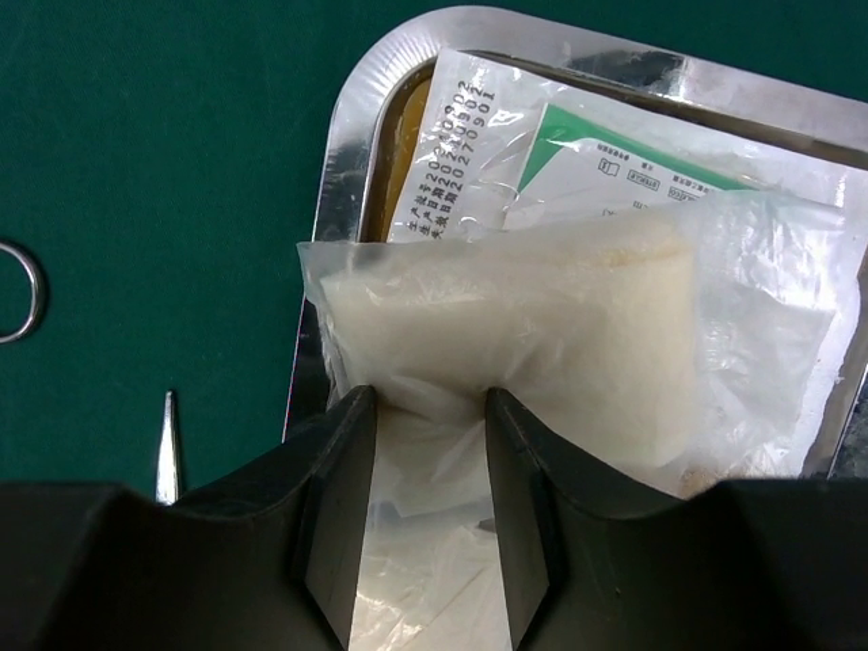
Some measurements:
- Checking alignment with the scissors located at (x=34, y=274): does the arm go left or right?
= left
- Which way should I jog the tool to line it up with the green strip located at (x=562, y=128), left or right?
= right
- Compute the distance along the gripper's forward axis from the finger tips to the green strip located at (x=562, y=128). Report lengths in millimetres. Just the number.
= 47
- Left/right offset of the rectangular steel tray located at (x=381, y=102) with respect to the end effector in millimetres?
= 10 to the left
